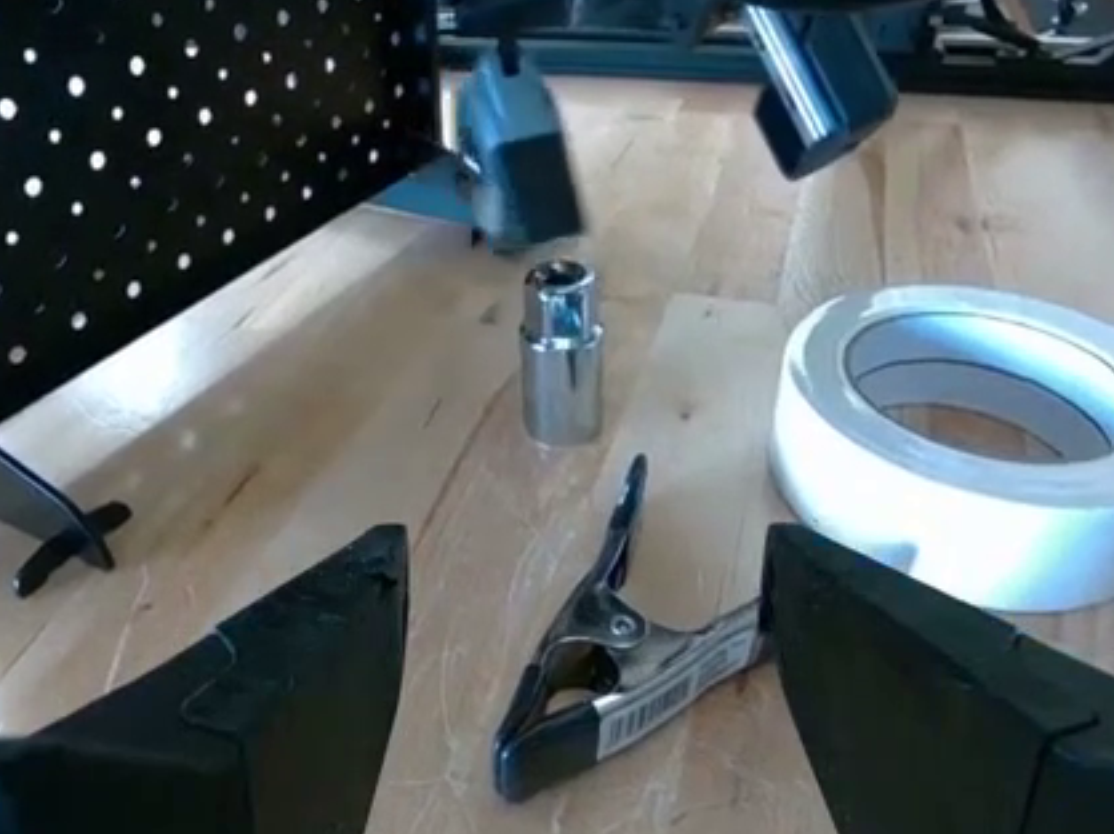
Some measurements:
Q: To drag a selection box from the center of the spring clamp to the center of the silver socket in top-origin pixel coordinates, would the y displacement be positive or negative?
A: negative
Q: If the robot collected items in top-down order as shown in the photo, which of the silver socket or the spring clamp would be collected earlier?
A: the silver socket
